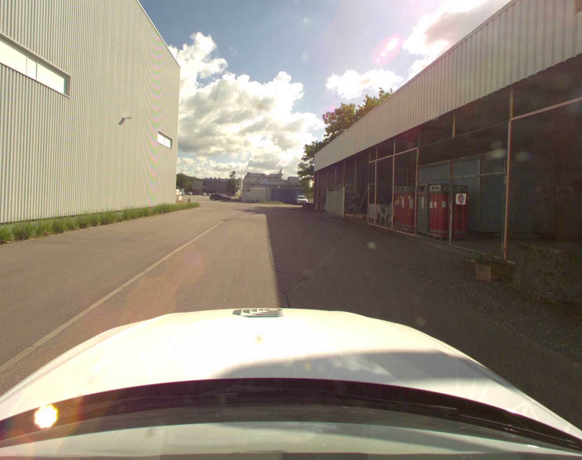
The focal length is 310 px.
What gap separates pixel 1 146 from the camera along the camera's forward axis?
9087 millimetres

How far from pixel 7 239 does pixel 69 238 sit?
167 cm

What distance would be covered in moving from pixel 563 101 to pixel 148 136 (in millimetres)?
23117

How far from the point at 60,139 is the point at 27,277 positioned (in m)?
10.2

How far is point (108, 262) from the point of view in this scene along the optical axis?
6.40 m

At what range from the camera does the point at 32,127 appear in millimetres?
10335

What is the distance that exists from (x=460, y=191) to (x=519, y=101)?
508 cm

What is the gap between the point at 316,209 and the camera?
1229 inches

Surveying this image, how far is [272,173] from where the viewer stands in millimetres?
65377

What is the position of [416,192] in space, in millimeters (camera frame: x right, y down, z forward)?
(4443, -1402, 11638)

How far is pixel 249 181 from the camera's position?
6481 cm

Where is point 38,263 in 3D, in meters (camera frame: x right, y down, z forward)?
(-5.22, 0.70, 5.82)

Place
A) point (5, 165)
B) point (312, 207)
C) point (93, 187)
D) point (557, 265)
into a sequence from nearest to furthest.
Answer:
point (557, 265)
point (5, 165)
point (93, 187)
point (312, 207)

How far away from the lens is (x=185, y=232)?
1210cm

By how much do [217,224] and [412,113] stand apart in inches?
404

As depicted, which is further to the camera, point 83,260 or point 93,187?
point 93,187

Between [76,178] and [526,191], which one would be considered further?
[76,178]

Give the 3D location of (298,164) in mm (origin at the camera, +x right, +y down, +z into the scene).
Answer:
(773, -8903, 41608)

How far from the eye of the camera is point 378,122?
1406 centimetres

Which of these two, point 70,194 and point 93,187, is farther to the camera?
point 93,187

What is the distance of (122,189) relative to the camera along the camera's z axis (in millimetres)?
18282

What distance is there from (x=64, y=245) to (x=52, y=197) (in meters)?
6.29

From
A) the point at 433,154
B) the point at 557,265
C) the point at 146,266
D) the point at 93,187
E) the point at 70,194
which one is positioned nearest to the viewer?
the point at 557,265
